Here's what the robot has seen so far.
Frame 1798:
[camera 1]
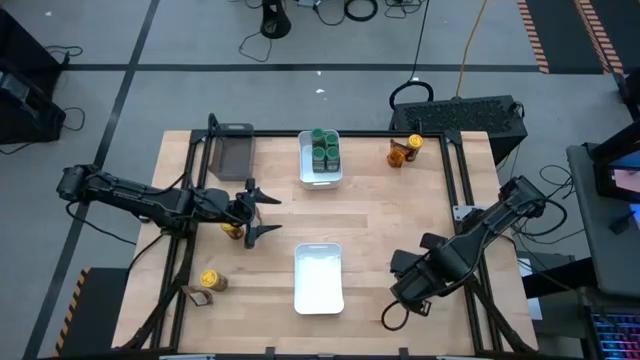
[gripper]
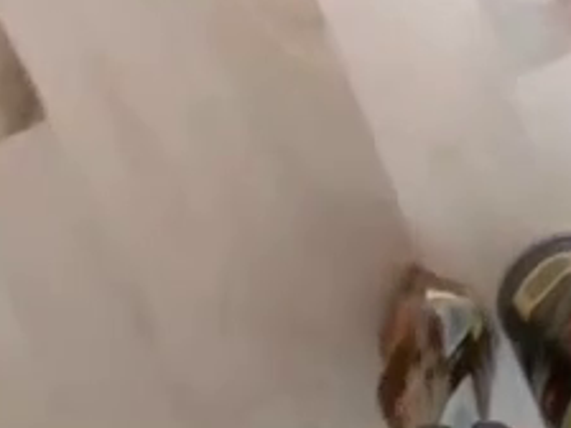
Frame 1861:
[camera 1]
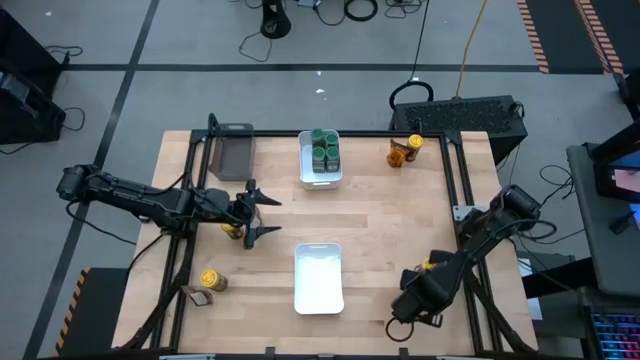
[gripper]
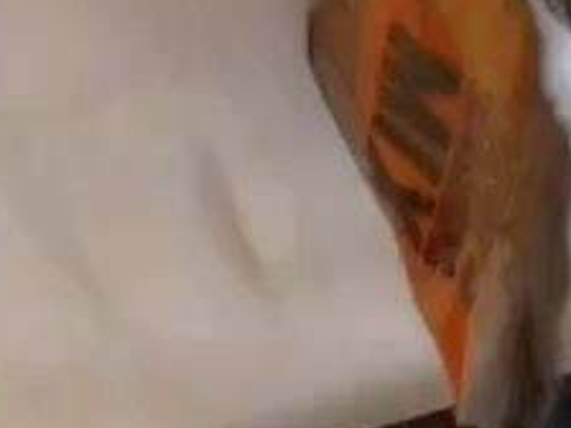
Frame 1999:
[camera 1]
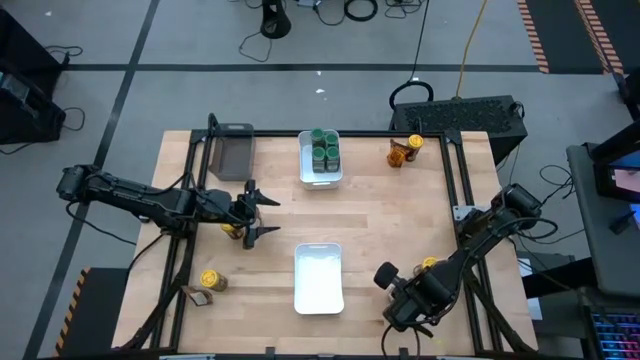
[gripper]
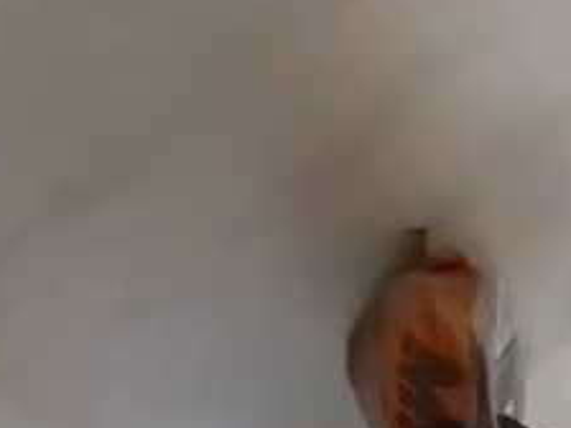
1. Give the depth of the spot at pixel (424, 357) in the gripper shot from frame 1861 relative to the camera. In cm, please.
Approx. 22.6 cm.
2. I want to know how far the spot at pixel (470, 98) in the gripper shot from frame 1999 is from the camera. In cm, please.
Approx. 17.9 cm.
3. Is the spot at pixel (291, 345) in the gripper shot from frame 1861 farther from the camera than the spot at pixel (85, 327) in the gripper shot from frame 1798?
No.
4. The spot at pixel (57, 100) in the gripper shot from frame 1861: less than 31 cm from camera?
Yes.
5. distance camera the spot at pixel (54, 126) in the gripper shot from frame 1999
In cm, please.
Approx. 18.4 cm.
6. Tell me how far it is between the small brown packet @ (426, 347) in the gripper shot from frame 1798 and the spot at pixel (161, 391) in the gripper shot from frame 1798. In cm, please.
Approx. 11.1 cm.
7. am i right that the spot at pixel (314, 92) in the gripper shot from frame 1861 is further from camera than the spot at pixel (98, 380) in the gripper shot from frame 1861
No.
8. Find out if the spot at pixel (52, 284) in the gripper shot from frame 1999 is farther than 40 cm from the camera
No.
